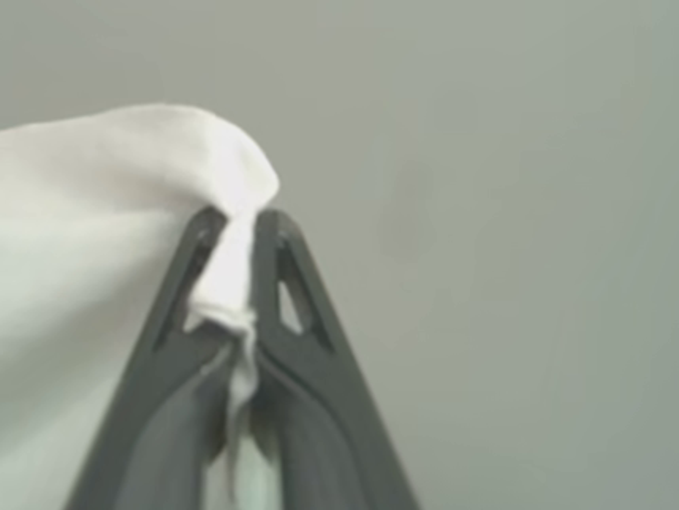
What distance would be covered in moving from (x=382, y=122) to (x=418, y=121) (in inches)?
0.88

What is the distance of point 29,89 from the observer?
0.516m

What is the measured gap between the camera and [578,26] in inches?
17.68

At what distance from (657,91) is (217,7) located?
0.261m

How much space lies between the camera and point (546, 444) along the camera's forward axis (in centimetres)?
60.3

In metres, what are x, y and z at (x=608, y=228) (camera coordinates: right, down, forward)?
(0.164, -0.018, 0.514)

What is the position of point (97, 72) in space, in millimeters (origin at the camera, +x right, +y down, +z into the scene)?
(-163, -123, 502)

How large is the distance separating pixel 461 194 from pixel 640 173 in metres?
0.103

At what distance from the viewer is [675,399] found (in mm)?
568

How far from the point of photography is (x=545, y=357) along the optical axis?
569 millimetres

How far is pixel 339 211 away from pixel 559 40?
0.173m

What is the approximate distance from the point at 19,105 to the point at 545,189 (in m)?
0.357

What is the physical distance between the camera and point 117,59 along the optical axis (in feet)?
1.633

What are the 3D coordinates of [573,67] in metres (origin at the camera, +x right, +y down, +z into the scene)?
(0.133, -0.108, 0.463)

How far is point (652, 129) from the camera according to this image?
47.6 centimetres

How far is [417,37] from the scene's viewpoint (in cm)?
46.7

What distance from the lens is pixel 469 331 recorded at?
567mm
